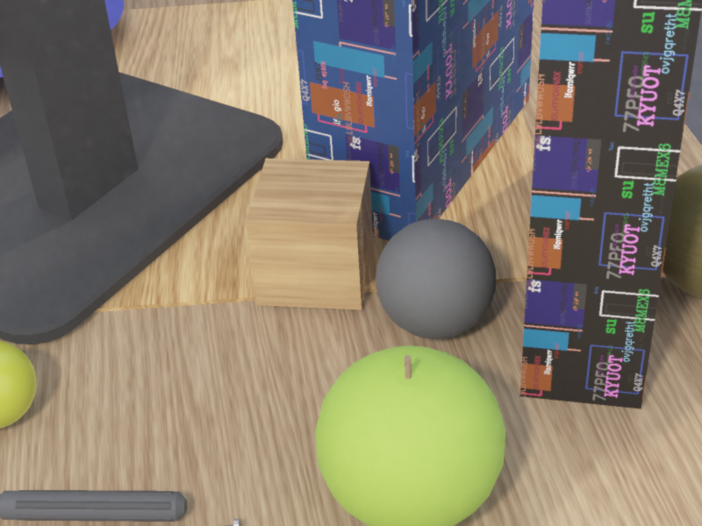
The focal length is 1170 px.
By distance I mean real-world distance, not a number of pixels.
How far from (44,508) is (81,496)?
1.5 cm

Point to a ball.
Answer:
(435,279)

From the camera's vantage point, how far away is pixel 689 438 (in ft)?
1.647

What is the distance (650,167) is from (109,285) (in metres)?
0.281

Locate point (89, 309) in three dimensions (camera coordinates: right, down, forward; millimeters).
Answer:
(-130, 23, 577)

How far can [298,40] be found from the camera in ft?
1.853

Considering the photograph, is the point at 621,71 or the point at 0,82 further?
the point at 0,82

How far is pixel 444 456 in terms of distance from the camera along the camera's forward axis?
0.428m

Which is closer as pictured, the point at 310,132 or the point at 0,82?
the point at 310,132

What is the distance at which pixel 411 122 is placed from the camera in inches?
22.09

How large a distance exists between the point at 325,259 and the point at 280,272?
2.5cm

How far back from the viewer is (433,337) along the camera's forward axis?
0.544m

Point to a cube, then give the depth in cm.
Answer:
[311, 233], 54.8 cm

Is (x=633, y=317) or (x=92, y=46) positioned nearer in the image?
(x=633, y=317)

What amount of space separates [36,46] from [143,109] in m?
0.151

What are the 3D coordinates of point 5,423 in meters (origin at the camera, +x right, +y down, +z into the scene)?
(-0.153, 0.071, 0.515)

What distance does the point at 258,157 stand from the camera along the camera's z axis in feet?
2.192

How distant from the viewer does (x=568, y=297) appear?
0.484m

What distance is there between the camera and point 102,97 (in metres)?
0.619
